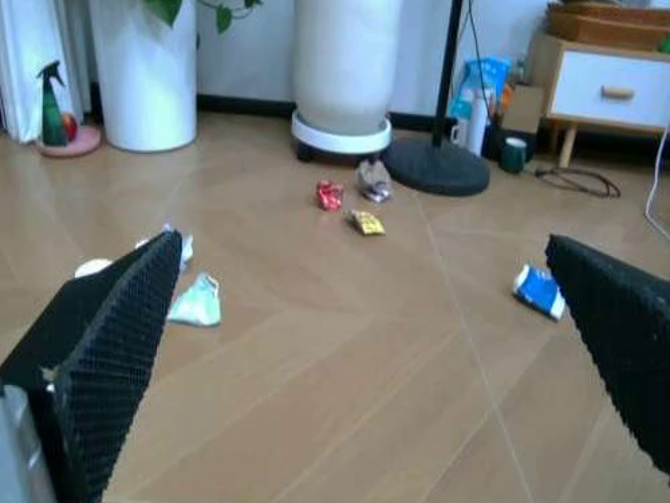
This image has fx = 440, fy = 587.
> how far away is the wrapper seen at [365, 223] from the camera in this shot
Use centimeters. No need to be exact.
Close to 127 centimeters.
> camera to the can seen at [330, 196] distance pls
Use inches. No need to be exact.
The can seen at [330, 196] sits about 54 inches away.
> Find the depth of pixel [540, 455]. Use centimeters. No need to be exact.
75 centimeters or so.
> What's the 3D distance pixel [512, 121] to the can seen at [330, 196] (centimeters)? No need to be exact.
They're about 91 centimeters apart.
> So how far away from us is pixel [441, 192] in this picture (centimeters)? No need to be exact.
Roughly 153 centimeters.
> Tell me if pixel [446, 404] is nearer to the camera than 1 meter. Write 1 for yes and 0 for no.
1
